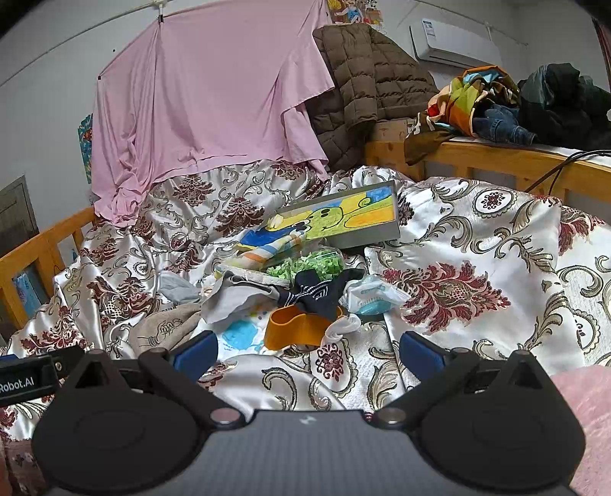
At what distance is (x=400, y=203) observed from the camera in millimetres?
621

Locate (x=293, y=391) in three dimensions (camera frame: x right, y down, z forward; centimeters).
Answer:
(-1.5, 12.2, 25.4)

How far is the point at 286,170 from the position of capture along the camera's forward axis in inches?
39.74

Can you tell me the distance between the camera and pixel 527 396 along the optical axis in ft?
0.163

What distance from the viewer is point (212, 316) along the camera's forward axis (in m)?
0.328

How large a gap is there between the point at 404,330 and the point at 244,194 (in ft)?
2.429

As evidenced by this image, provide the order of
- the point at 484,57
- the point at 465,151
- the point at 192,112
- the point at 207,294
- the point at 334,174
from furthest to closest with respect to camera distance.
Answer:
the point at 484,57, the point at 192,112, the point at 334,174, the point at 465,151, the point at 207,294

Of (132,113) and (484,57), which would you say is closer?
(132,113)

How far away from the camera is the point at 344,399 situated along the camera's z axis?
27.0 centimetres

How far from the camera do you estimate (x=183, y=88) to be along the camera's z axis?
1081 millimetres

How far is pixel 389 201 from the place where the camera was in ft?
2.180

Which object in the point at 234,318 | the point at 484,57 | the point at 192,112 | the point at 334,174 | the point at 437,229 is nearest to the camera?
the point at 234,318

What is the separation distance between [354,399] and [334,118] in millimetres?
1060

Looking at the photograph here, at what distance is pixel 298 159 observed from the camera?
3.512ft

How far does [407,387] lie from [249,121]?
134.3 cm

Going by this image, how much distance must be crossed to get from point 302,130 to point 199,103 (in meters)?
0.565

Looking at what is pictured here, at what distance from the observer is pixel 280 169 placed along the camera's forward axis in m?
1.003

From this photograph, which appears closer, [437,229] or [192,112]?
[437,229]

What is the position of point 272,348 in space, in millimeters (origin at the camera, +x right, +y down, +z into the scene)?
(-42, 96, 314)

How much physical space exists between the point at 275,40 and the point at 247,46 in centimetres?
15.2

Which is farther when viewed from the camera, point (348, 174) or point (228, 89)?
point (228, 89)

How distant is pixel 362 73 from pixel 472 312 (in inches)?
36.67

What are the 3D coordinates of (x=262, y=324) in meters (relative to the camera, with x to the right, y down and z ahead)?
(-0.059, 0.076, 0.352)
